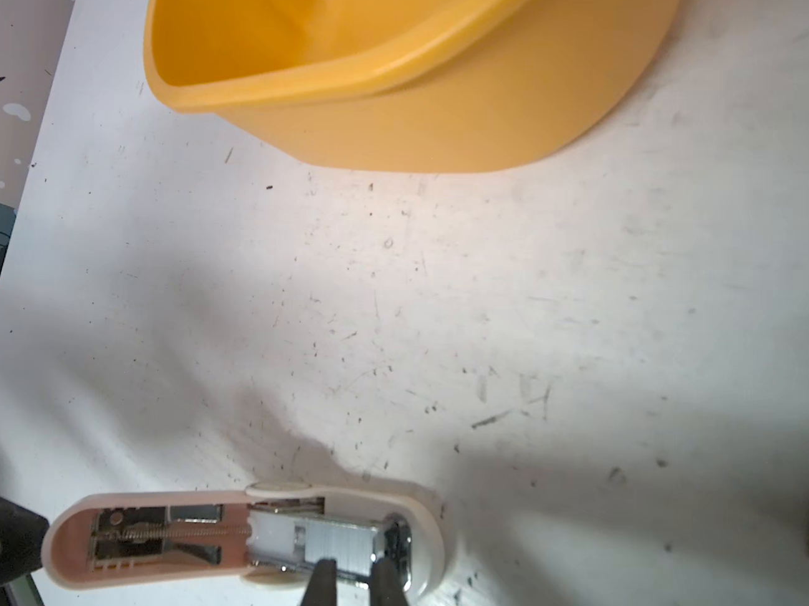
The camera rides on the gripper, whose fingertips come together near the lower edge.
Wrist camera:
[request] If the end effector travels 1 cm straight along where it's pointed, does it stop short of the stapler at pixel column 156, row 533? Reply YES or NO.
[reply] YES.
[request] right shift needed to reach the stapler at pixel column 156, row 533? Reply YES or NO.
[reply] NO.
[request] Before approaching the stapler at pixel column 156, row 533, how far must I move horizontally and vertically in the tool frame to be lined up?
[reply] Left 5.9 cm, down 2.0 cm.
